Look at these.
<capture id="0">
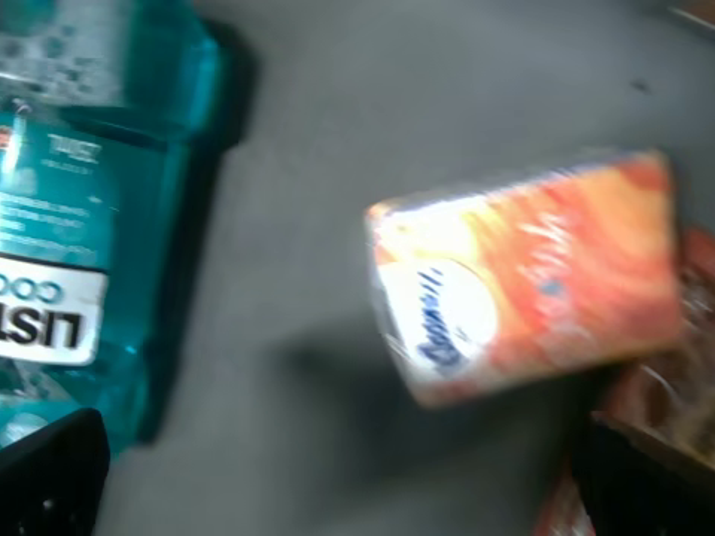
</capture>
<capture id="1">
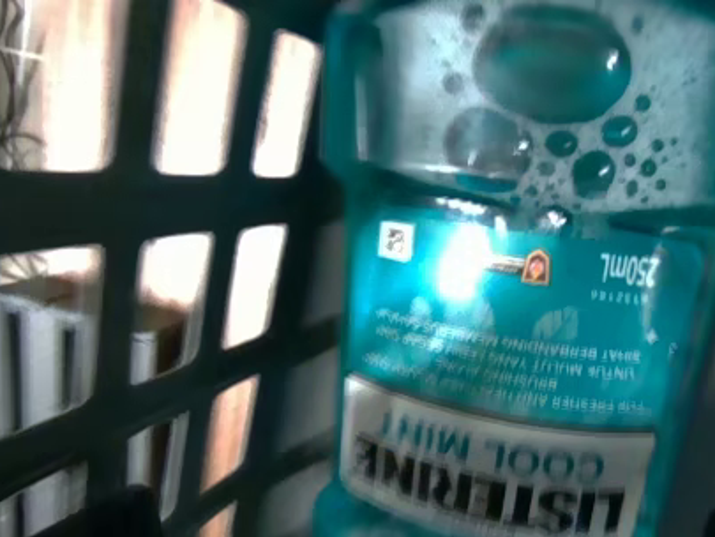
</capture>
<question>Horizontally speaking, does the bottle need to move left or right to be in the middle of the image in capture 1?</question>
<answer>Left</answer>
